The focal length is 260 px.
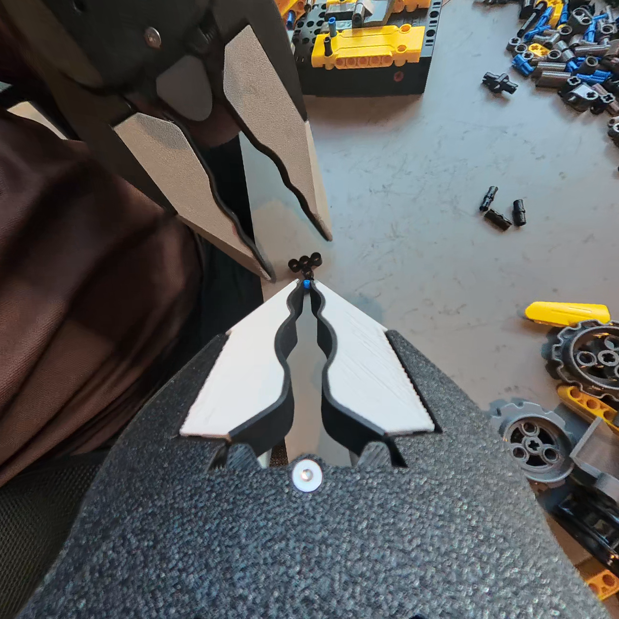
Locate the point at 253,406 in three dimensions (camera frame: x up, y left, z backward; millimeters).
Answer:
(-26, 15, -70)

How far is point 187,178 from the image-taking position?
12.6 centimetres

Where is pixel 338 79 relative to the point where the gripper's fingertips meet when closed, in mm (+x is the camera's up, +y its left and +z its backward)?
(161, -23, -46)

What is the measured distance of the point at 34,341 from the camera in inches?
6.78

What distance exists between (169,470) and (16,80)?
306 millimetres

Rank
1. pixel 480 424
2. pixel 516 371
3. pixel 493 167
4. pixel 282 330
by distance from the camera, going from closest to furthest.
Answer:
pixel 480 424
pixel 282 330
pixel 516 371
pixel 493 167

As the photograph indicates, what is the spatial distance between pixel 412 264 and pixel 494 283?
1.92 inches

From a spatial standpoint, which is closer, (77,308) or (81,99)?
(81,99)

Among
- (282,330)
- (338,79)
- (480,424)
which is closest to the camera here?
(480,424)

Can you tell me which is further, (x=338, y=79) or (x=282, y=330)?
(x=338, y=79)

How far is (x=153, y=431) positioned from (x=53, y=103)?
0.36 m

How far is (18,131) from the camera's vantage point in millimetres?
184

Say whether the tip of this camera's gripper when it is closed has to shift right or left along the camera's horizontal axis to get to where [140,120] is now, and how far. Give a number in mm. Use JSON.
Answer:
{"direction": "left", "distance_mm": 73}

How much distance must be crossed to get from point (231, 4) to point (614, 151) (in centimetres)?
22.9

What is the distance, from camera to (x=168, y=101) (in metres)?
0.12

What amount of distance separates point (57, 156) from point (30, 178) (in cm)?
3.3

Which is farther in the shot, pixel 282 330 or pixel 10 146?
pixel 10 146

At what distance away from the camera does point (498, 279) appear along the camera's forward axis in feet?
0.52

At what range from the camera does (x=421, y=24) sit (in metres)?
0.18

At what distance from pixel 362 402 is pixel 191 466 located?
43 millimetres

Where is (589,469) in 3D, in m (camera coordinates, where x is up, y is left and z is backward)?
(-0.072, -0.126, -0.117)

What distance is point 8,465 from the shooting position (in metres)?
0.19

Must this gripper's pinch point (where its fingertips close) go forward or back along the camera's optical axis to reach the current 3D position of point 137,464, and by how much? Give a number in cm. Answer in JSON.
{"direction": "back", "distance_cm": 9.6}

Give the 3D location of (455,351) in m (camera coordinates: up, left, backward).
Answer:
(-0.025, -0.087, -0.156)

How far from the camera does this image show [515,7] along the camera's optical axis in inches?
7.69

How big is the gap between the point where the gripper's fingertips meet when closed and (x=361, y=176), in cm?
10.1

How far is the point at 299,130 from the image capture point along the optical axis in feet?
0.42
